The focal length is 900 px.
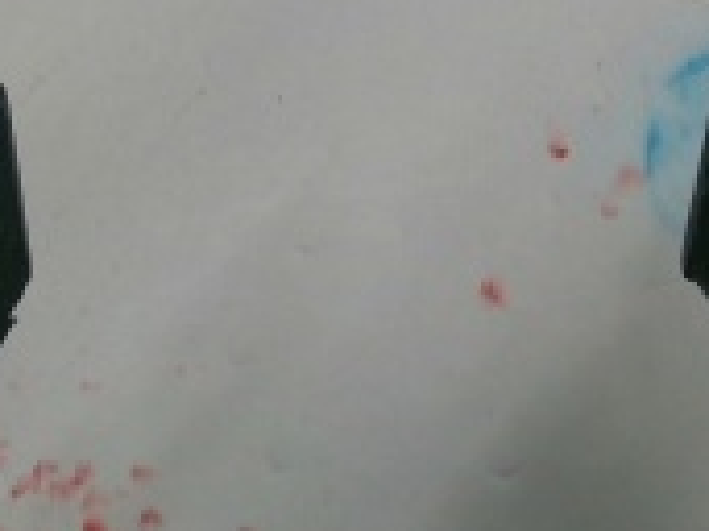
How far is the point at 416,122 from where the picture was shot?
0.563 feet

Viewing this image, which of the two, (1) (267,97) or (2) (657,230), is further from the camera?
(1) (267,97)

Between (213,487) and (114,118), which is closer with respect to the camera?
(213,487)

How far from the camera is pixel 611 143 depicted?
0.155m

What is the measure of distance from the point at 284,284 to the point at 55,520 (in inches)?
2.21

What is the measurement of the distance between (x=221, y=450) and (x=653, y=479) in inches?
2.63

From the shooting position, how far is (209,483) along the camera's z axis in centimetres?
14.8

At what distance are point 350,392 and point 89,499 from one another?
4.9cm

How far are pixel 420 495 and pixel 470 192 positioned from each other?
0.176ft

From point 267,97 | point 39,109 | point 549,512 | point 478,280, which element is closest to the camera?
point 549,512

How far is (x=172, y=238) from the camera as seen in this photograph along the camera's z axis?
177 mm

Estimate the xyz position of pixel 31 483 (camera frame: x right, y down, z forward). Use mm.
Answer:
(-57, 38, 159)

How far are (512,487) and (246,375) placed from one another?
0.049 metres

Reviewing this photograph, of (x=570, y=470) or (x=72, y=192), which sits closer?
(x=570, y=470)

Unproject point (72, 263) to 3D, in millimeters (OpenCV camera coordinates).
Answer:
(-58, -1, 182)

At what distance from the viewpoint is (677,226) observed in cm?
14.4

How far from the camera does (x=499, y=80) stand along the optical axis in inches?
6.69

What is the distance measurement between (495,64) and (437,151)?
2.2 cm

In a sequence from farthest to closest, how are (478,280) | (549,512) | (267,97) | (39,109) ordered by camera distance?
1. (39,109)
2. (267,97)
3. (478,280)
4. (549,512)

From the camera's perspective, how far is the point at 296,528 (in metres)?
0.140

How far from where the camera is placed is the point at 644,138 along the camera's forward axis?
154 millimetres

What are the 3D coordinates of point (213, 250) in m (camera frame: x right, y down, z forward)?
(-0.027, -0.003, 0.172)

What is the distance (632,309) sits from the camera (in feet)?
0.459
